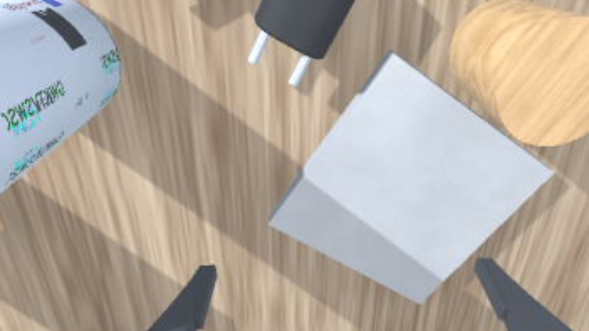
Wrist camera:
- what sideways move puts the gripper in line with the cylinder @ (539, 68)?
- Approximately 2.5 inches to the right.
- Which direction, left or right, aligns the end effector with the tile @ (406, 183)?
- I'm going with right.
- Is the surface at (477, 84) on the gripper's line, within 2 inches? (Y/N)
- N
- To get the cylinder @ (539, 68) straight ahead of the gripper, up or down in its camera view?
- Needs to go up.
